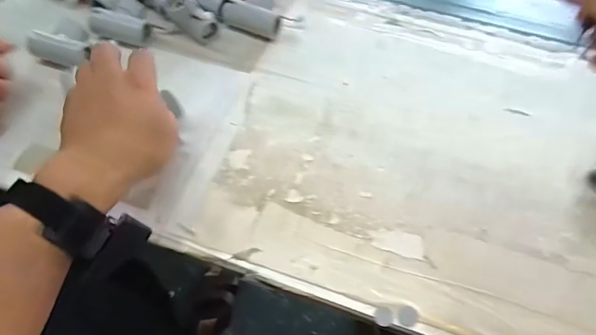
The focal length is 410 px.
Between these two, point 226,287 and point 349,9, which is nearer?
point 349,9

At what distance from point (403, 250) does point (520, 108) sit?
0.790 ft

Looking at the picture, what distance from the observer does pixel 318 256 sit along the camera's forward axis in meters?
0.39

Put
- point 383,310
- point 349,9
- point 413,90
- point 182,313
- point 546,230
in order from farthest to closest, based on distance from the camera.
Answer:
point 182,313
point 349,9
point 413,90
point 546,230
point 383,310

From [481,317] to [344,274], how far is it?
12.7cm

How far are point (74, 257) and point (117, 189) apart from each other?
62mm

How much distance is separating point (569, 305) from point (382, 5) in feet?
1.48

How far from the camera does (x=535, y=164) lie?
0.44 m

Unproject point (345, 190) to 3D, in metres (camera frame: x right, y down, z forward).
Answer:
(0.051, 0.025, 0.436)

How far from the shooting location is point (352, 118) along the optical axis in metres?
0.49

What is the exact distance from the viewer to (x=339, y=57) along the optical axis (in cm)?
54.6

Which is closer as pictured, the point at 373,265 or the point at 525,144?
the point at 373,265

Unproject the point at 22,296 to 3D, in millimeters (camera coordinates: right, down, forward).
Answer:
(-192, 90, 286)

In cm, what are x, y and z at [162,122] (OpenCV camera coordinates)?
(-12.1, -4.0, 36.8)

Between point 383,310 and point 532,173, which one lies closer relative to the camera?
point 383,310

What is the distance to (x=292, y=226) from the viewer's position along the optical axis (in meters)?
0.41

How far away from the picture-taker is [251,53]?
55.9 centimetres

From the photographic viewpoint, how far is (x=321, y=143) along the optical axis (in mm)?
466

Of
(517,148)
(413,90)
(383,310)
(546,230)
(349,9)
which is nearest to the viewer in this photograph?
(383,310)

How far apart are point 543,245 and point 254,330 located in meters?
0.81

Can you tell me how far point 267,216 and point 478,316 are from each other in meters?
0.22

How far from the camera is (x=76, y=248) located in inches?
12.50

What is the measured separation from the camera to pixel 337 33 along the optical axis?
56.6 cm
